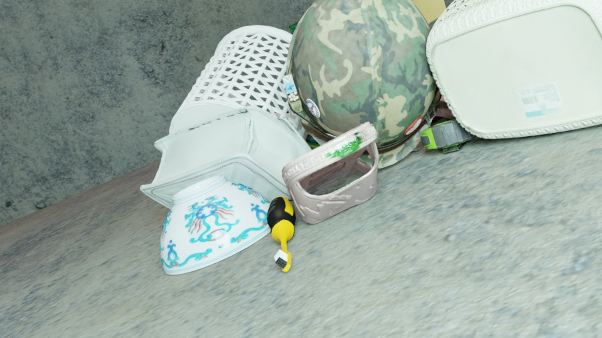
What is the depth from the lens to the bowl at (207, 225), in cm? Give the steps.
Edges: (159, 249), (269, 202)
Real span parallel to the image plane ≈ 13.8 cm
Span in the image = √((269 - 159)² + (249 - 202)²) = 120 px
Focal length ≈ 610 px
Distance = focal length × real span / span in the image = 610 × 13.8 / 120 = 70.2 cm
